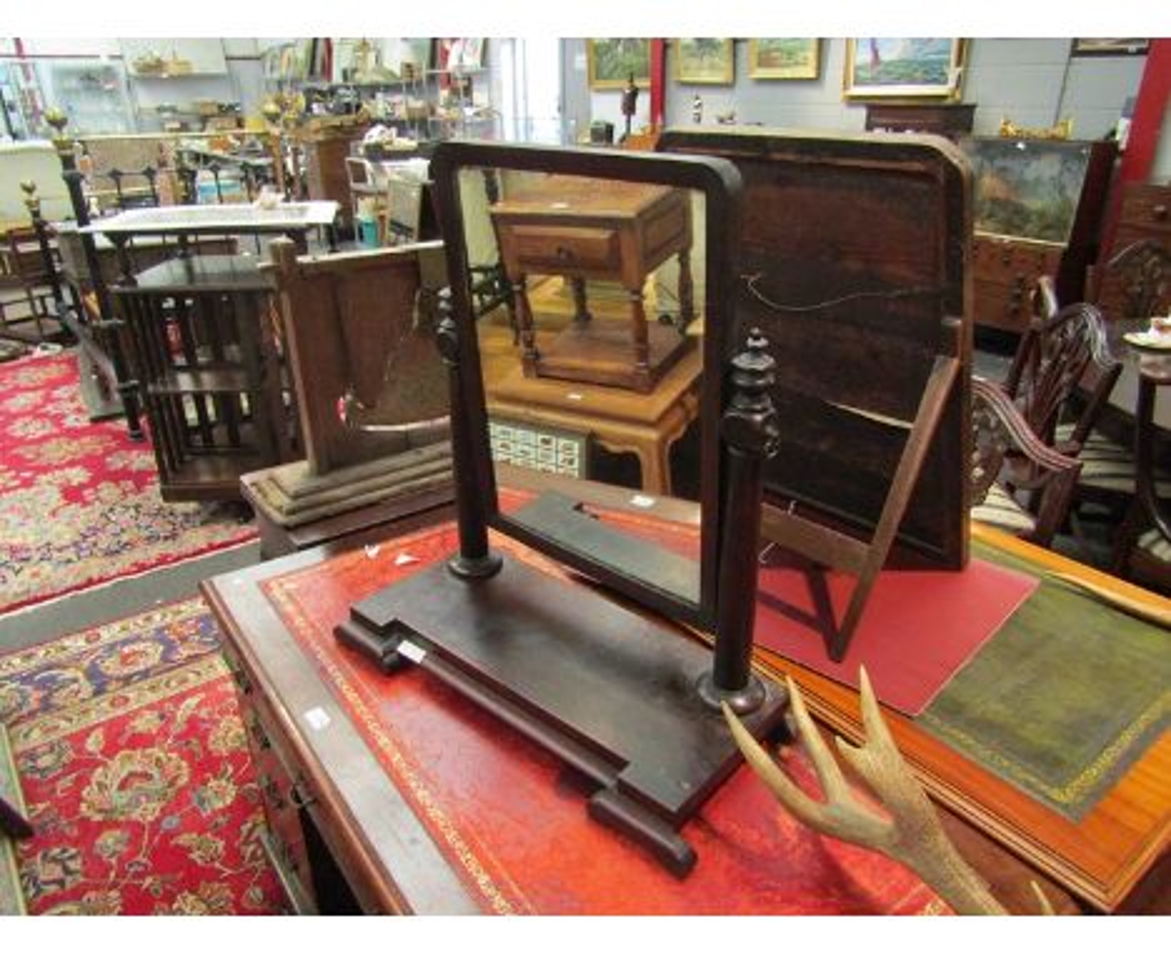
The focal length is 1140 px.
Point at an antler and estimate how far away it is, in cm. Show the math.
Location: (861, 819)
Opposite edges: (724, 706), (1052, 912)
Size in pixels = sqrt((1052 - 724)**2 + (912 - 706)**2) = 387 px
Actual size ~ 27.6 cm
Distance from the camera = focal length * actual size / size in pixels = 1140 * 27.6 / 387 = 81.3 cm
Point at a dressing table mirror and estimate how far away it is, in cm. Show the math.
Location: (541, 534)
Opposite edges: (571, 148), (621, 829)
Size in pixels = sqrt((621 - 571)**2 + (829 - 148)**2) = 683 px
Actual size ~ 64.7 cm
Distance from the camera = focal length * actual size / size in pixels = 1140 * 64.7 / 683 = 108.0 cm
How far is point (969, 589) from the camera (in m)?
1.126
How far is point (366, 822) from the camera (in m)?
0.891
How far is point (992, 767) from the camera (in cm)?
91.8
